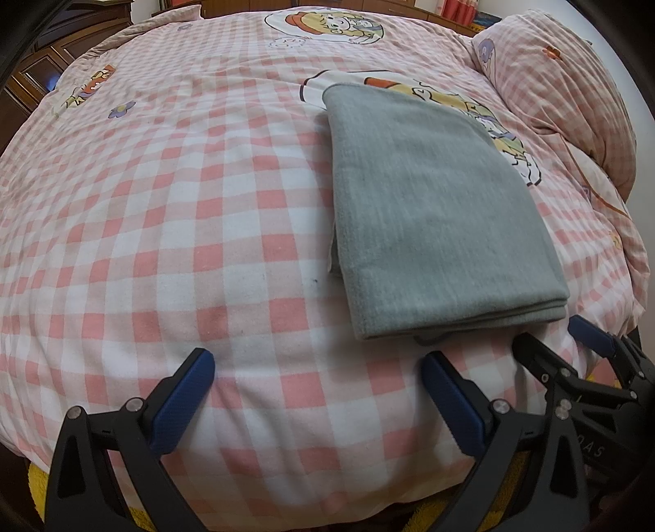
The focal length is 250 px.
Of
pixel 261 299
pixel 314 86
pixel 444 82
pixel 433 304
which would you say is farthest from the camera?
pixel 444 82

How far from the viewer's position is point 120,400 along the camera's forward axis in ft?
0.27

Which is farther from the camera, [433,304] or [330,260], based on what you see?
[330,260]

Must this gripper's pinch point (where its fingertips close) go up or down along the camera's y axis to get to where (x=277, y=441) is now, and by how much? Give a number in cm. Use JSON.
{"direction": "down", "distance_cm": 3.1}

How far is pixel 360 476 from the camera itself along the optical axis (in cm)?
8.3

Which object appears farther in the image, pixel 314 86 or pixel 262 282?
pixel 314 86

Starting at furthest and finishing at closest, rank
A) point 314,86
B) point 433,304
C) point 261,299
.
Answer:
point 314,86 → point 261,299 → point 433,304

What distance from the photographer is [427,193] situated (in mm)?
112

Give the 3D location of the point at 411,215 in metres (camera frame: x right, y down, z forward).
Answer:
(0.042, -0.029, 0.103)

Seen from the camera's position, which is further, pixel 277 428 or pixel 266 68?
pixel 266 68

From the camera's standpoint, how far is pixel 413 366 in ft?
0.34

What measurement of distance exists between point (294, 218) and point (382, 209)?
0.164ft

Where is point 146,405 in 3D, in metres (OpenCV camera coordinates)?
(-0.058, 0.042, 0.062)

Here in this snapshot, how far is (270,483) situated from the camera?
0.258 feet

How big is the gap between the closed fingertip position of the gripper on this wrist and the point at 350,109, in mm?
149

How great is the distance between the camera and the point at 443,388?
84mm

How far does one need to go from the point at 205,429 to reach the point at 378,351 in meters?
0.08

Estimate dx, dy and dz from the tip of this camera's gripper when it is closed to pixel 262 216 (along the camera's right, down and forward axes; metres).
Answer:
(-0.030, -0.070, 0.002)

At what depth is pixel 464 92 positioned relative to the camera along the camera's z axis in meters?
0.31

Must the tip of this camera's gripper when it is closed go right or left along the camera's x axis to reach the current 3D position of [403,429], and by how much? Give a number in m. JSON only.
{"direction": "right", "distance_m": 0.038}

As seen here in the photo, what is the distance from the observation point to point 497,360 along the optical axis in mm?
106

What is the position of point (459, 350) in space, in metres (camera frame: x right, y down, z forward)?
(0.072, 0.035, 0.108)

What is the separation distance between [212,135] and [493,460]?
25.8 cm

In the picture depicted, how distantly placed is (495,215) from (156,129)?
0.30 metres

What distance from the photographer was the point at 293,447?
8.6 cm

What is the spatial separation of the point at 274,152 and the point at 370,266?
123 millimetres

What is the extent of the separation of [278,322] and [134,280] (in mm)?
82
